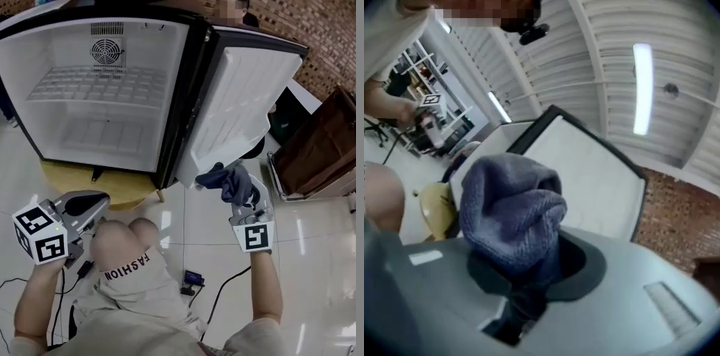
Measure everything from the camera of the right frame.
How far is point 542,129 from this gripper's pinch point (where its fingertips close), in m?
0.248

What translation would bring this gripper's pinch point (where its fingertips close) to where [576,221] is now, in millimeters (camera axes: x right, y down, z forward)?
(90, 52, 119)

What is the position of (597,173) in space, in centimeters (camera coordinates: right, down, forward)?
(15.2, -1.2, 26.9)

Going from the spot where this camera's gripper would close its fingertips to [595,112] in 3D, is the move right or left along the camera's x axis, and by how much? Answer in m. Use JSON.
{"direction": "right", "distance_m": 1.002}

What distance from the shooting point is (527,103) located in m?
2.311

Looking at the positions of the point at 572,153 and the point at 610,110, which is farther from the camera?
the point at 610,110

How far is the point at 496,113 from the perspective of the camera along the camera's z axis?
3169 millimetres

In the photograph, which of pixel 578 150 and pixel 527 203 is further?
pixel 578 150

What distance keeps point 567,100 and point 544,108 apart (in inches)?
25.15

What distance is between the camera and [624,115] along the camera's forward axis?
1322mm

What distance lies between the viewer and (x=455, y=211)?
326 mm

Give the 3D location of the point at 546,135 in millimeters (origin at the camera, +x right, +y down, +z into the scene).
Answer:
(13, -117, 272)

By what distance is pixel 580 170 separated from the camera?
0.263m

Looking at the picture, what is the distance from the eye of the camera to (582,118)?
188.0 cm

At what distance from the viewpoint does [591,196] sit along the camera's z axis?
24.9 centimetres

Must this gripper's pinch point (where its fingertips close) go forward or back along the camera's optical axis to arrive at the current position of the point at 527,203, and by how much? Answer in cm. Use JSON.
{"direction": "back", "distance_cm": 3.5}

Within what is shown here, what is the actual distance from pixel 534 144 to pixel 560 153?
71 millimetres

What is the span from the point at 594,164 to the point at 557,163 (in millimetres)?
108

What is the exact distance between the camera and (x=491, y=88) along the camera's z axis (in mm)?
2389

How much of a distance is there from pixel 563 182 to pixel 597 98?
77.72 inches

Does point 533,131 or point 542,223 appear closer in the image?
point 542,223

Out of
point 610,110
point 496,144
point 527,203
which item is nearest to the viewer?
point 527,203

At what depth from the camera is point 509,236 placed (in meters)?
0.066

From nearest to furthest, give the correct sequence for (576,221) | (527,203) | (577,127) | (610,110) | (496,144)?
(527,203) < (576,221) < (577,127) < (496,144) < (610,110)

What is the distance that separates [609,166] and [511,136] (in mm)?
498

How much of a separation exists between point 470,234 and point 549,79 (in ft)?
7.978

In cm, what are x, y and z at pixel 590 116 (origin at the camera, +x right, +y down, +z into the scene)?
(95.6, -118.0, 173.5)
